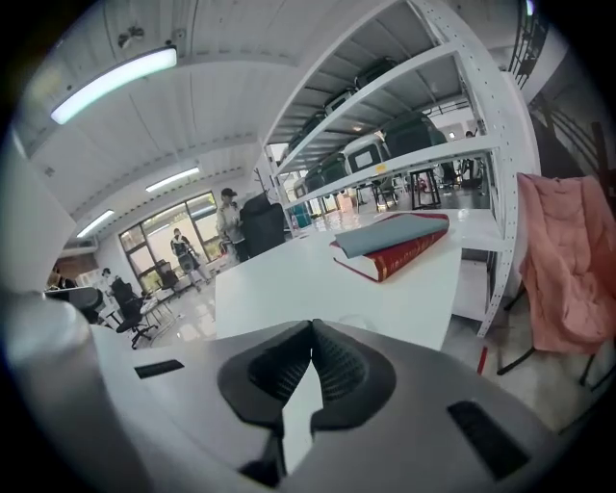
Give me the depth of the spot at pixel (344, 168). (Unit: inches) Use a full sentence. In camera coordinates, the spot at pixel (344, 168) has a depth of 41.6 inches.
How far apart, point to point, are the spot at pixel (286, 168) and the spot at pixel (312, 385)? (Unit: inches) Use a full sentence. The spot at pixel (286, 168) and the spot at pixel (312, 385) are 75.7 inches apart.
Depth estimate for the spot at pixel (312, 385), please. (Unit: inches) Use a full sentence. The scene depth at the spot at pixel (312, 385) is 4.8 inches.
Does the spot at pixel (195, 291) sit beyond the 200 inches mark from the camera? no
